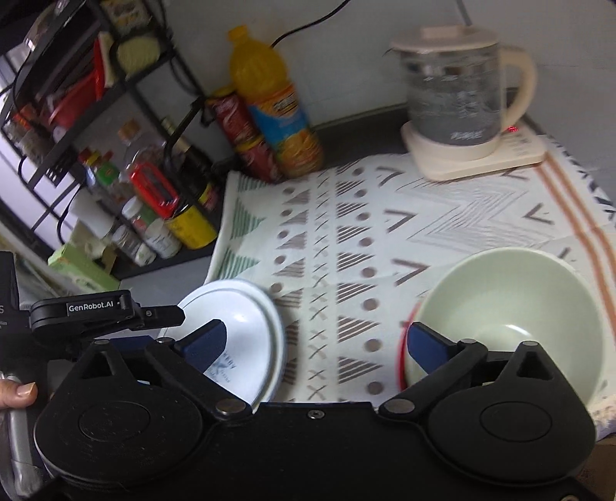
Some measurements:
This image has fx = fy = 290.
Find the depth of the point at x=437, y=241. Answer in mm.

It's roughly 319 mm from the lens.

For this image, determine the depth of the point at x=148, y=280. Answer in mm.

About 496 mm from the camera.

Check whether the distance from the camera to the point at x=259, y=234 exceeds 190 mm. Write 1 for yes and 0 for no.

1

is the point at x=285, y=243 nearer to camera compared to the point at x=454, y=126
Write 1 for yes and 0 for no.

0

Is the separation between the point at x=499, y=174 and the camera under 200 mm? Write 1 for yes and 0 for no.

0

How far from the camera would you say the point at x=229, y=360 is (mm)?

It's about 313 mm away.

